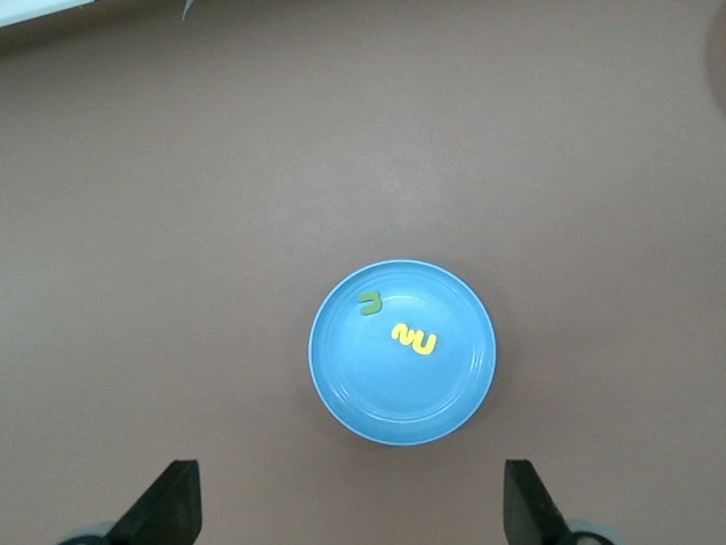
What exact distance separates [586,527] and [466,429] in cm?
16.1

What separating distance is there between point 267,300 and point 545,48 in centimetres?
40.6

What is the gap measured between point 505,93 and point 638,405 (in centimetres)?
36.8

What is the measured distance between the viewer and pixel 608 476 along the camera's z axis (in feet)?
1.801

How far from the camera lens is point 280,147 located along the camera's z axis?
56.8 cm

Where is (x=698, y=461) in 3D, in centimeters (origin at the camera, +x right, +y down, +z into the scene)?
(36.7, 20.7, 54.1)

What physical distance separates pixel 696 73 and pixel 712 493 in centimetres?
45.5

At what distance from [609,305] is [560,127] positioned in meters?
0.200

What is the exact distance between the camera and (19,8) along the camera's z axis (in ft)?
1.972

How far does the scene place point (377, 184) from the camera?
561 mm

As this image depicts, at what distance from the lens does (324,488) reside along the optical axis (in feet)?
1.880

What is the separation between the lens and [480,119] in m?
0.551

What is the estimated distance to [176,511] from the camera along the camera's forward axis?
0.443ft

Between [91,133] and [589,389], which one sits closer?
[589,389]

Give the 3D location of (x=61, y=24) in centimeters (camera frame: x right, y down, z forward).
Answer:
(-33.3, -27.5, 58.5)

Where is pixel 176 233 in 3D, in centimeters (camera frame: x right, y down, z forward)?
(-20.5, -4.3, 57.9)

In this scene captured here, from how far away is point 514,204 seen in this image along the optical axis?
0.550 meters

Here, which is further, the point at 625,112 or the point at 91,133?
the point at 91,133

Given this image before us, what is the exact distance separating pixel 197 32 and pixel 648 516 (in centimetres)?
72.5

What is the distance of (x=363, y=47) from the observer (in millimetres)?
559
